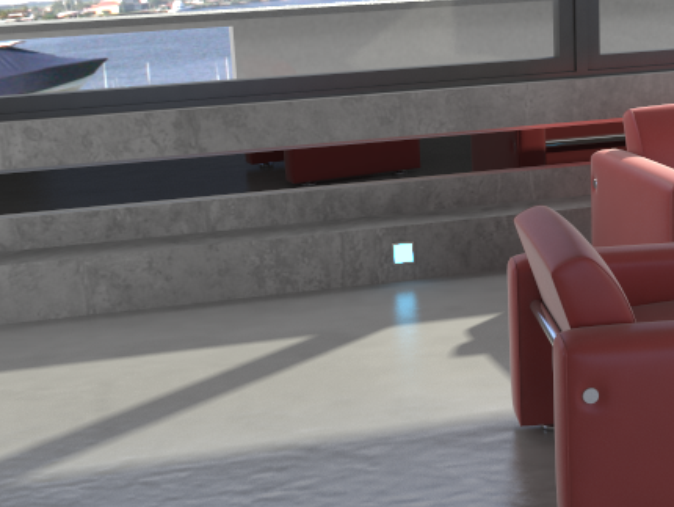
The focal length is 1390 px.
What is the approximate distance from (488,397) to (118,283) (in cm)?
238

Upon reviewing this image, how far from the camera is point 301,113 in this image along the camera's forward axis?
747 cm

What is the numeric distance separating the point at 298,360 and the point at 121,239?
1650mm

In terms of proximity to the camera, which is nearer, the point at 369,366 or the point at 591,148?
the point at 369,366

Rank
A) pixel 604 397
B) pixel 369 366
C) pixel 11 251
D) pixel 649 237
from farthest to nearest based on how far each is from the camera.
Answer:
1. pixel 11 251
2. pixel 649 237
3. pixel 369 366
4. pixel 604 397

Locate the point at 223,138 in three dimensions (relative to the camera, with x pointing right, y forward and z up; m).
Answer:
(-0.60, 7.42, 0.61)

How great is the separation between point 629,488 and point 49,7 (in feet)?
14.4

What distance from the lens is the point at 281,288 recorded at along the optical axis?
7.33 m

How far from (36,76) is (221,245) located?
1305 millimetres

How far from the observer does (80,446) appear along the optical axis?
5344mm

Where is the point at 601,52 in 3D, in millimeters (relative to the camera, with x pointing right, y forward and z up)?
(1513, 7883, 1150)

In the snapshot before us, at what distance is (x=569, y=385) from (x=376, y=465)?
1121mm

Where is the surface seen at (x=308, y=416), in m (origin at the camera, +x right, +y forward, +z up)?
(-0.11, 5.50, -0.64)

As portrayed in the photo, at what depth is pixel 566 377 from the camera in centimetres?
405

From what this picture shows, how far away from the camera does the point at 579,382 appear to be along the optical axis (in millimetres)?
4050

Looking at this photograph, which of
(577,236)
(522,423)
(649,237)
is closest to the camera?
(577,236)

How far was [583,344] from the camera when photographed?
4.05 meters

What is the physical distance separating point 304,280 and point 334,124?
0.87 meters

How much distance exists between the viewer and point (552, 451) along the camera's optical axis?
499 centimetres

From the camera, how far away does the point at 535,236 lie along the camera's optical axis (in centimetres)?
454

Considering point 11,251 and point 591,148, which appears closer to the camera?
point 11,251

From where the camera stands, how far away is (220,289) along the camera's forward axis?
23.9ft

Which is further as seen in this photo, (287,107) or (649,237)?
(287,107)
